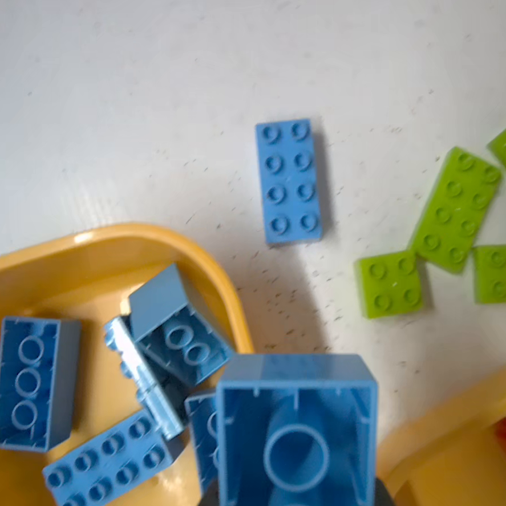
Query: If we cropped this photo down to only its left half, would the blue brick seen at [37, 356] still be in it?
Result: yes
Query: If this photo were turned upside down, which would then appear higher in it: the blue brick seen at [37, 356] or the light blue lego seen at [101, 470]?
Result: the light blue lego
